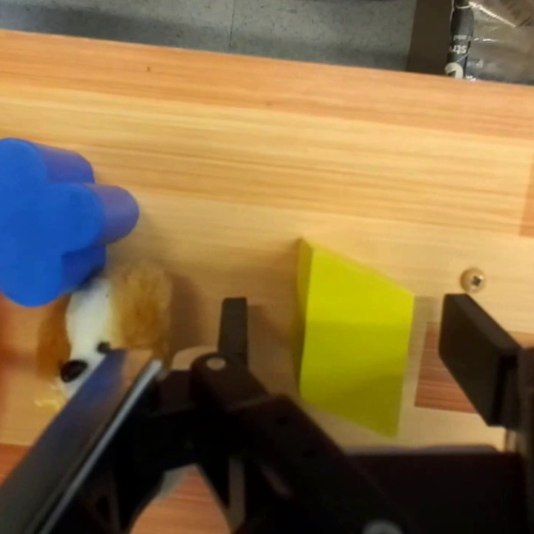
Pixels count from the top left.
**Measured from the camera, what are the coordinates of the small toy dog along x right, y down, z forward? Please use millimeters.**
(-43, 14, 156)

